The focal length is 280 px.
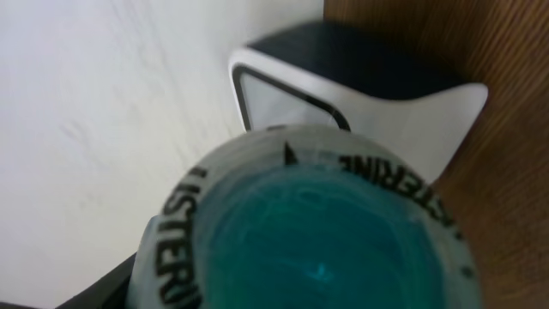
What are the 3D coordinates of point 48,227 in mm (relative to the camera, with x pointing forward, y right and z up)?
(237, -192, -64)

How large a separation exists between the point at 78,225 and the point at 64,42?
0.559 ft

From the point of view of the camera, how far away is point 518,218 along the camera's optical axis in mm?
145

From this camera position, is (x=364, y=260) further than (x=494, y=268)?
No

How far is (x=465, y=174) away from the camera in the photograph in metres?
0.16

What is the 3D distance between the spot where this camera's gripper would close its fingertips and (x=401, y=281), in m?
0.04

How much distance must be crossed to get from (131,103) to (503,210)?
23.8 centimetres

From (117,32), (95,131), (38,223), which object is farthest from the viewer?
(38,223)

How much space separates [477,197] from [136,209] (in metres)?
0.28

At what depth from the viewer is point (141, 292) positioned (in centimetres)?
6.1

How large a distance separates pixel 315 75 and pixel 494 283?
0.18 m

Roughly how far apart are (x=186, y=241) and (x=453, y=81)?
0.13 metres

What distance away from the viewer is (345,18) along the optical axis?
19.0 cm

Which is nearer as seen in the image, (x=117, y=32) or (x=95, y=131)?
(x=117, y=32)

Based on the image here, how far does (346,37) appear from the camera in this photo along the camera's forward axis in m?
0.16

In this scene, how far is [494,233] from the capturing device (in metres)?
0.16

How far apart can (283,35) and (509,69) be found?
0.11 meters

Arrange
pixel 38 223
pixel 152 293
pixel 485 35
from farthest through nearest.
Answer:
1. pixel 38 223
2. pixel 485 35
3. pixel 152 293

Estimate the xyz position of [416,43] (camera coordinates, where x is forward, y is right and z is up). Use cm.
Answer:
(15.0, 7.9, 6.0)

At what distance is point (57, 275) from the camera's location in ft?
0.93

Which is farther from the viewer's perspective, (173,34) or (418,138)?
(173,34)

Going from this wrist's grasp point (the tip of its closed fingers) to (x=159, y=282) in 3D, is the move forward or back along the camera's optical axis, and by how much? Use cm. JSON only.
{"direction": "back", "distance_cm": 3.4}

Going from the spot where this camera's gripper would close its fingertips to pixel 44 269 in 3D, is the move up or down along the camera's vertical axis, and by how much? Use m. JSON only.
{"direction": "down", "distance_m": 0.078}

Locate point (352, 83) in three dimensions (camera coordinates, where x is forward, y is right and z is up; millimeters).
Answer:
(127, 37, 32)

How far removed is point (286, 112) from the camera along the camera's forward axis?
16.0 centimetres

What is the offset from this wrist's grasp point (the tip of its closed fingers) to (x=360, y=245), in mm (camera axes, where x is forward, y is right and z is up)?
(-21, 24, 11)

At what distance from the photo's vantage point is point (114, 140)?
0.21 m
